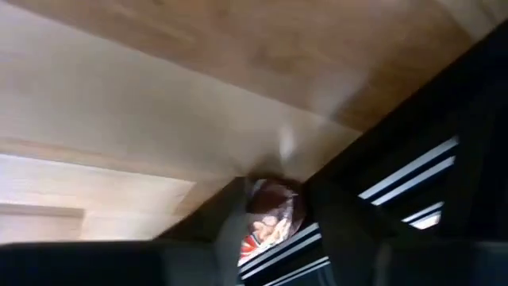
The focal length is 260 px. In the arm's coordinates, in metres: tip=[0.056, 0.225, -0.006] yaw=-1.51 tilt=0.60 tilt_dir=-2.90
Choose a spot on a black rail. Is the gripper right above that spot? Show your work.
Black rail: pixel (381, 171)
Where the gripper would land: (283, 186)
Offset right in the picture ≈ 0.032 m
Offset up in the picture ≈ 0.019 m
Picture right, in the arm's axes = (cos(yaw), sin(yaw)) = (cos(-1.51), sin(-1.51)) = (0.061, -0.998)
Picture up, in the arm's axes = (-sin(yaw), cos(yaw)) = (0.998, 0.061)
Move = offset right · picture right + offset up · picture up = 0.032 · (0.061, -0.998) + 0.019 · (0.998, 0.061) = (0.021, -0.031) m
Target = tip + move = (0.056, 0.225) + (0.021, -0.031) = (0.077, 0.194) m
Distance to move = √(0.021² + (-0.031)²) = 0.037 m
Lined up (within 0.02 m)? 0.037 ≥ 0.02, so no
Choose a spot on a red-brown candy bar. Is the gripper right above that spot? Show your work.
Red-brown candy bar: pixel (270, 216)
Where the gripper would land: (283, 186)
Offset right in the picture ≈ -0.007 m
Offset up in the picture ≈ 0.001 m
Picture right, in the arm's axes = (cos(yaw), sin(yaw)) = (cos(-1.51), sin(-1.51)) = (0.061, -0.998)
Picture up, in the arm's axes = (-sin(yaw), cos(yaw)) = (0.998, 0.061)
Move = offset right · picture right + offset up · picture up = -0.007 · (0.061, -0.998) + 0.001 · (0.998, 0.061) = (0.001, 0.007) m
Target = tip + move = (0.056, 0.225) + (0.001, 0.007) = (0.057, 0.232) m
Distance to move = √(0.001² + 0.007²) = 0.007 m
Lined up (within 0.02 m)? 0.007 < 0.02, so yes
